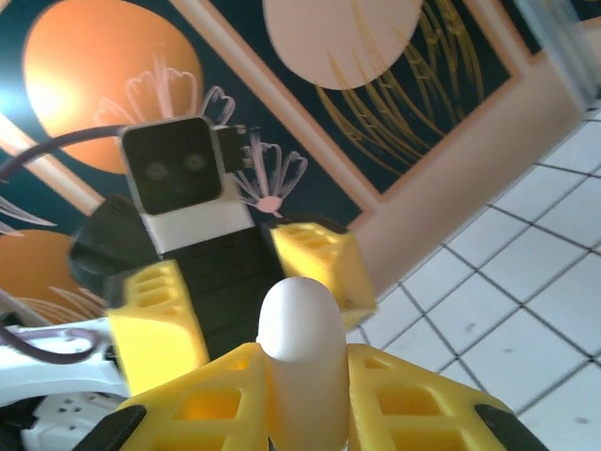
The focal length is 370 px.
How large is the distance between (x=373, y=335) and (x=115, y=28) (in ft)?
2.04

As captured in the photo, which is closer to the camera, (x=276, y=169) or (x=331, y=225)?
(x=331, y=225)

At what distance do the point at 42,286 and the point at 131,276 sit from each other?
660 millimetres

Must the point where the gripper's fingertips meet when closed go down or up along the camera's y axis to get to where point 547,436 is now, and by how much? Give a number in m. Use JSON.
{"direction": "down", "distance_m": 0.154}

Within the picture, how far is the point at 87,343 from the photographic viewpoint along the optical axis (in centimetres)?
30.8

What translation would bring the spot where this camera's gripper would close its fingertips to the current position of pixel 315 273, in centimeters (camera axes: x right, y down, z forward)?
(0.4, -1.9, 3.9)

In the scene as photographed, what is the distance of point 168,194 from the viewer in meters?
0.17

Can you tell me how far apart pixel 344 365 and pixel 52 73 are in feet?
2.20

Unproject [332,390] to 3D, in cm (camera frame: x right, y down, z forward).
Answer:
(0.7, 3.5, 8.0)

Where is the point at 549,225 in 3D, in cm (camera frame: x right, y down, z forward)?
(34.0, -0.6, 50.1)

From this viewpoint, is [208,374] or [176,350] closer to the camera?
[208,374]

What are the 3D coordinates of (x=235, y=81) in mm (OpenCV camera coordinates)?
(-105, -239, 597)

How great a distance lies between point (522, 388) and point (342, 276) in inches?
14.43

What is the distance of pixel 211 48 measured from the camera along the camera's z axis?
1.899ft

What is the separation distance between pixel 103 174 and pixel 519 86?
2.420 ft

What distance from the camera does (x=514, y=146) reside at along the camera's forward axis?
0.68m

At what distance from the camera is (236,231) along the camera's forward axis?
18.8 cm

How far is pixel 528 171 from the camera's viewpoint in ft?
2.00

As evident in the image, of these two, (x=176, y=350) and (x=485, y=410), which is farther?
(x=176, y=350)

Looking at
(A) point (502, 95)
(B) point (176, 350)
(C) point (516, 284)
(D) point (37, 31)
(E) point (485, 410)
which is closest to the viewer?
(E) point (485, 410)

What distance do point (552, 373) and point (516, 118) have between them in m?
0.48

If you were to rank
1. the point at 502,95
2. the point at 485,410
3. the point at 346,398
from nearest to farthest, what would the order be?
the point at 485,410 < the point at 346,398 < the point at 502,95

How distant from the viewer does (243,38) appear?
1.905 ft

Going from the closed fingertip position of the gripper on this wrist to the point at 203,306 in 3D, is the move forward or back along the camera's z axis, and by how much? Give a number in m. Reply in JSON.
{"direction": "forward", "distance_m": 0.076}

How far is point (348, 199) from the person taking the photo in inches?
26.79

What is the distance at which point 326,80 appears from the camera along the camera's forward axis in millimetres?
615

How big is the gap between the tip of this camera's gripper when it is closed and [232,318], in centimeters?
8.4
